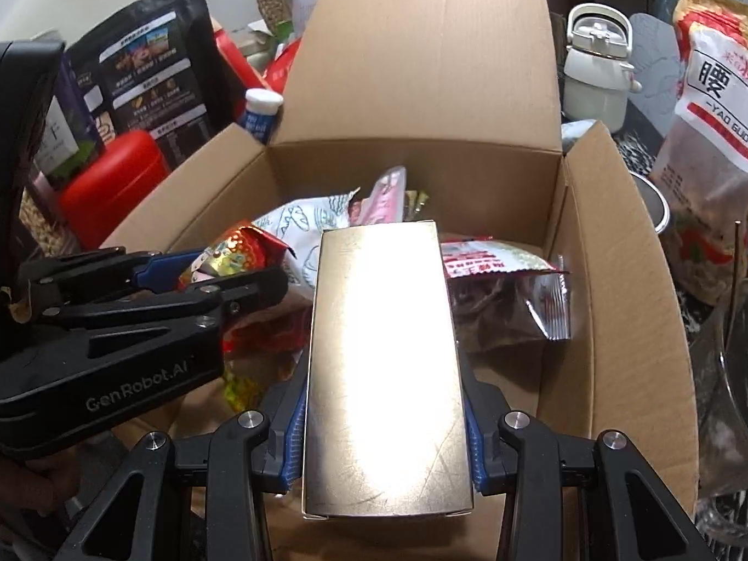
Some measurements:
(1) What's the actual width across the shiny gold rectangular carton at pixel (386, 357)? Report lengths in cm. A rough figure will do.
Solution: 4
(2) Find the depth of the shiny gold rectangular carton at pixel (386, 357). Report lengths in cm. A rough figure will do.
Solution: 10
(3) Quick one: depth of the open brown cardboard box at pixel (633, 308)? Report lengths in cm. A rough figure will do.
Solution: 9
